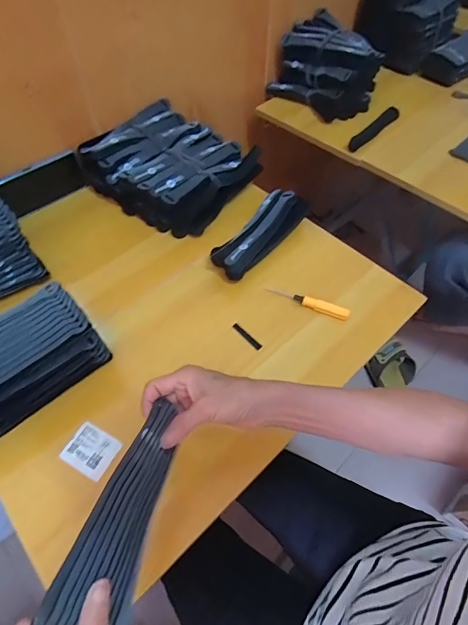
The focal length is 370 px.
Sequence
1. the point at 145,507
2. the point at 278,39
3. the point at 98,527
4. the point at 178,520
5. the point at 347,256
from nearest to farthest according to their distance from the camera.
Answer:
the point at 98,527 → the point at 145,507 → the point at 178,520 → the point at 347,256 → the point at 278,39

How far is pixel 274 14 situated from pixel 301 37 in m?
0.079

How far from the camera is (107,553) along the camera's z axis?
27.3cm

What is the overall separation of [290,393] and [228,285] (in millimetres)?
259

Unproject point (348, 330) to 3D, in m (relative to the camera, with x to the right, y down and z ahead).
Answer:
(0.168, 0.026, 0.543)

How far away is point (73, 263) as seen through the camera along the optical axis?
0.665 metres

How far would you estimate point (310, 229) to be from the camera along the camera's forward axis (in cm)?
64.7

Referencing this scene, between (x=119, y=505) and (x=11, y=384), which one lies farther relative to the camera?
(x=11, y=384)

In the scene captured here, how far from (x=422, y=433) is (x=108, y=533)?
0.290m

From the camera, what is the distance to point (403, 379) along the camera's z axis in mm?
1007

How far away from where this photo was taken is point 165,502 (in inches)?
19.27

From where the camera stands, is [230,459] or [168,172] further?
[168,172]

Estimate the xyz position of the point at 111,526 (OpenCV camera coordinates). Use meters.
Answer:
(-0.095, 0.166, 0.286)

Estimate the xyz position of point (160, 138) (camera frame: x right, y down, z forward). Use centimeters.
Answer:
(-13.2, -31.2, 66.2)

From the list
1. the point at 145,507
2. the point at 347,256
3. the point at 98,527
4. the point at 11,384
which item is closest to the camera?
the point at 98,527

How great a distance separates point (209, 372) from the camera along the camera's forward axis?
37.2 centimetres

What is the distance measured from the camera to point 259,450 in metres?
0.514

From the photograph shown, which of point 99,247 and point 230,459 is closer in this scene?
point 230,459

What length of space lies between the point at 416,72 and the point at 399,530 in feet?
3.397

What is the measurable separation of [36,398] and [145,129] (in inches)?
19.38

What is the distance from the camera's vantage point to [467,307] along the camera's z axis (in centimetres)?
89.8

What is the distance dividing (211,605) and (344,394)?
1.188ft

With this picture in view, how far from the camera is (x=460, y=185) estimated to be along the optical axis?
752 mm
